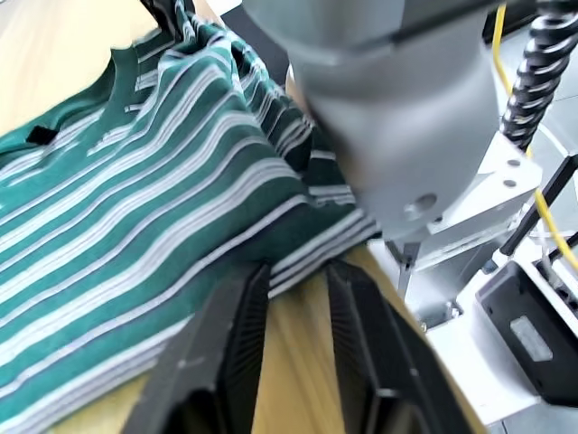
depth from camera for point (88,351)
approximately 10.8 cm
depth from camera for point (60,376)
approximately 10.6 cm
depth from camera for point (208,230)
approximately 10.9 cm
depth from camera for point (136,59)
approximately 19.9 cm
